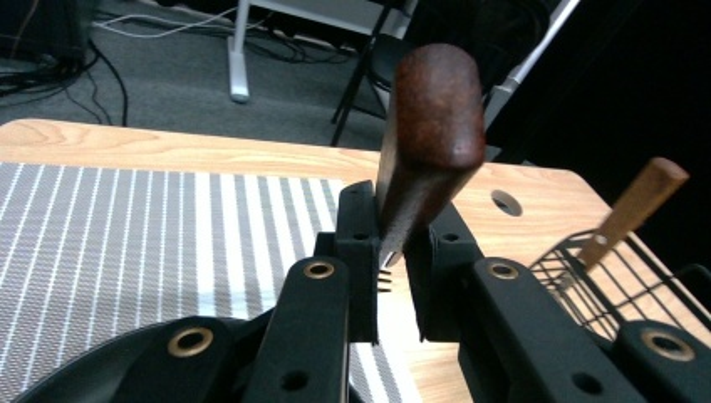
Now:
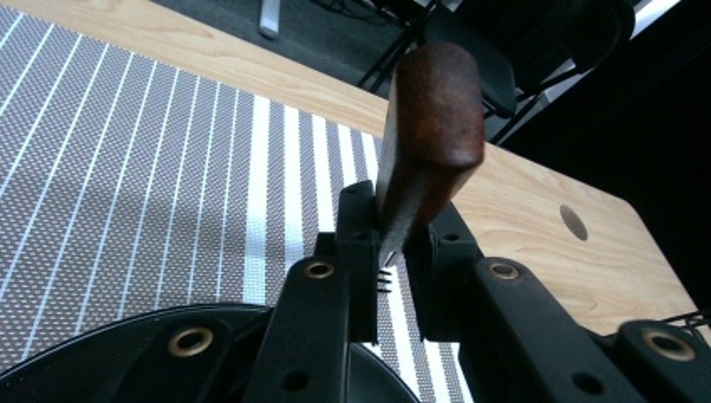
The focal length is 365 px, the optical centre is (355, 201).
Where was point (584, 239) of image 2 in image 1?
[518, 214]
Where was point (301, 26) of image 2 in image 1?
[269, 83]
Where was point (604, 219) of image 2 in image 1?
[542, 192]
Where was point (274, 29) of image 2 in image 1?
[244, 93]
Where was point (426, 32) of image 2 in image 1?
[374, 63]
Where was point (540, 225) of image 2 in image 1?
[470, 213]
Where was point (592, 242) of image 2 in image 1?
[527, 215]
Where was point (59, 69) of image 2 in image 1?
[51, 194]
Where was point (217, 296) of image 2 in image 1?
hidden
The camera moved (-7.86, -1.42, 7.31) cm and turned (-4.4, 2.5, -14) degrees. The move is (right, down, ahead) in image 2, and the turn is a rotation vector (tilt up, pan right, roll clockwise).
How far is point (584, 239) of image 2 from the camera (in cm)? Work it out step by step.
Match in image 1: (518, 214)
Lens distortion: small
With the camera's turn undone = (518, 214) rotated by (4.4, -2.5, 14) degrees = (494, 223)
Disparity in x = 494 - 584 = -90 px
Pixels from centre = 494 - 355 = 139 px
Depth = (focal length * move right - pixels from centre * move ahead) / disparity = (365 * (-7.86) - 139 * 7.31) / (-90) = (-2868.9 - 1016.09) / (-90) = -3884.99 / (-90) = 43.2 cm
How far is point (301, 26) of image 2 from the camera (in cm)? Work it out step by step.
Match in image 1: (269, 83)
Lens distortion: small
With the camera's turn undone = (269, 83) rotated by (4.4, -2.5, 14) degrees = (285, 30)
Disparity in x = 285 - 301 = -16 px
Pixels from centre = 285 - 355 = -70 px
Depth = (focal length * move right - pixels from centre * move ahead) / disparity = (365 * (-7.86) - (-70) * 7.31) / (-16) = (-2868.9 - (-511.7)) / (-16) = -2357.2 / (-16) = 147.3 cm
